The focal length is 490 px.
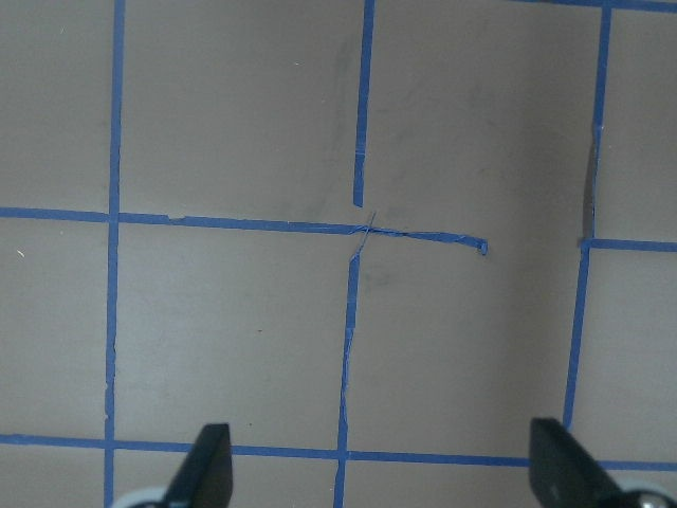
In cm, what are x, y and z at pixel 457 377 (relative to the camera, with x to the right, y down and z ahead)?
(12.2, 12.6, 51.0)

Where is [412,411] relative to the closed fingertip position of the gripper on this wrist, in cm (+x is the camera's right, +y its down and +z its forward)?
(6.3, 10.4, 35.2)

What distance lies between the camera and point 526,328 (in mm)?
508

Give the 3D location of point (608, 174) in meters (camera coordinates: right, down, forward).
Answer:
(0.272, -0.083, 0.495)

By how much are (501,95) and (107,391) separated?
1.636 feet

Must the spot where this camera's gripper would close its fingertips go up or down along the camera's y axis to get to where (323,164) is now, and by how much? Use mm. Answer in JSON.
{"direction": "up", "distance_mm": 149}

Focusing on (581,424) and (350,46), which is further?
(581,424)

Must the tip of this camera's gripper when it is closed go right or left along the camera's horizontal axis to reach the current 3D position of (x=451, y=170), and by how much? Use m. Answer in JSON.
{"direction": "right", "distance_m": 0.099}

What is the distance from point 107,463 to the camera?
0.511 meters

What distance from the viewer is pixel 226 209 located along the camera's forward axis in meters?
0.490

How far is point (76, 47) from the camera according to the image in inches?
18.65

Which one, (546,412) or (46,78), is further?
(546,412)

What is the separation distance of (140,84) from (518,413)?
509 mm

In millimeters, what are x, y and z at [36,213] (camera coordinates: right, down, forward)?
(-302, -43, 487)

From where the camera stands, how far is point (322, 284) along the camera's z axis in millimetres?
499

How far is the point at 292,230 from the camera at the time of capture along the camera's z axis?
1.620ft

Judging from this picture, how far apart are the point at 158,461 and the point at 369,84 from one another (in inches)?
17.44

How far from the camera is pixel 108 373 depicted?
50.2 centimetres

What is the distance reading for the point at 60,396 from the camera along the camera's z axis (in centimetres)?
50.3

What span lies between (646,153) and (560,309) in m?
0.179

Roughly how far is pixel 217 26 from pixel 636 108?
1.386 feet

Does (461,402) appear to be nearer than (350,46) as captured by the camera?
No

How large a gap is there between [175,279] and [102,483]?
0.755 feet

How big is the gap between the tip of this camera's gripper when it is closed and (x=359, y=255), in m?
0.342

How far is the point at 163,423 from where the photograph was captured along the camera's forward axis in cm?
50.8
